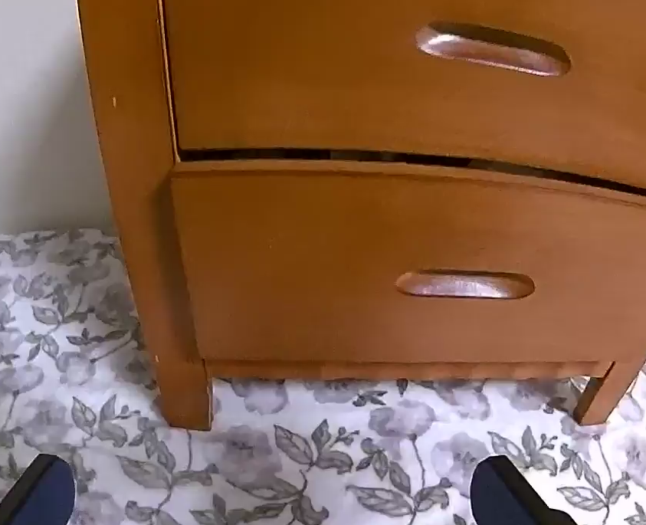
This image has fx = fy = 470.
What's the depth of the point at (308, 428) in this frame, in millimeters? 403 mm
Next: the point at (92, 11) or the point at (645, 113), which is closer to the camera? The point at (92, 11)
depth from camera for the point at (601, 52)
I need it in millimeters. 243 mm
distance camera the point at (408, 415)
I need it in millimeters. 421 mm
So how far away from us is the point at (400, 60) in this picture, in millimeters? 251 mm
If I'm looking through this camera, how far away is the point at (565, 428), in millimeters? 412 mm
